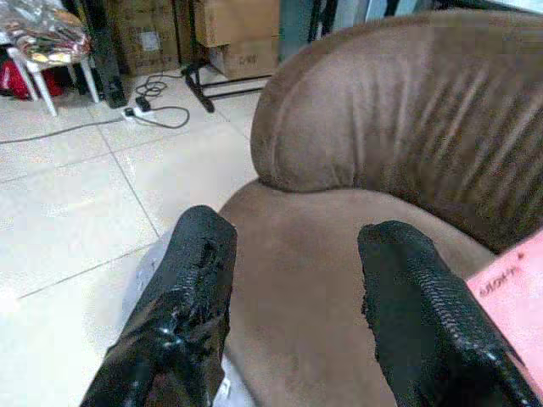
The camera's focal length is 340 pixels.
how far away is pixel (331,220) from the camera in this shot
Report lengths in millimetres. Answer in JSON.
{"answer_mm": 706}

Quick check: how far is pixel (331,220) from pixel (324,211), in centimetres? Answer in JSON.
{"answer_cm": 2.9}

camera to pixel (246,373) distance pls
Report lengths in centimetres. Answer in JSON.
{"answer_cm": 51.3}

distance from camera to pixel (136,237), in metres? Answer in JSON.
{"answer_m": 1.158}

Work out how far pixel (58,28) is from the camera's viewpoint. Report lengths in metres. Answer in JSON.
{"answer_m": 1.481}

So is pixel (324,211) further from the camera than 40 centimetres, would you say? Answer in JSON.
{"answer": true}

